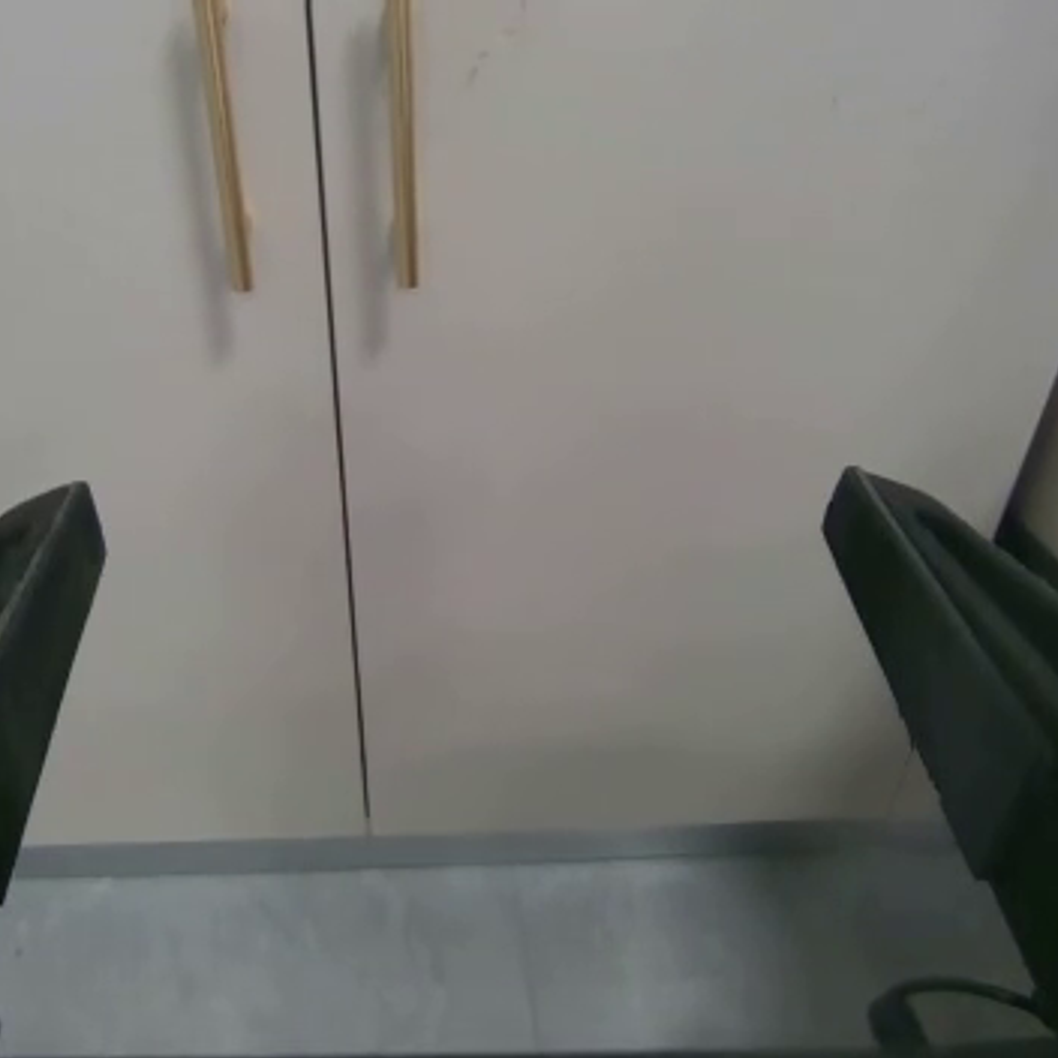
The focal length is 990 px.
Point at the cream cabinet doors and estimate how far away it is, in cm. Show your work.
Position in the image: (644, 452)
Edge pixels: (344, 414), (1035, 414)
Size in the image = 1035 - 344 = 691 px
Physical size ~ 41.1 cm
Distance = focal length * physical size / size in the image = 990 * 41.1 / 691 = 58.9 cm
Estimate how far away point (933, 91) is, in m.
0.474
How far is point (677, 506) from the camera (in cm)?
61.8
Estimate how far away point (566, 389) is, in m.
0.564
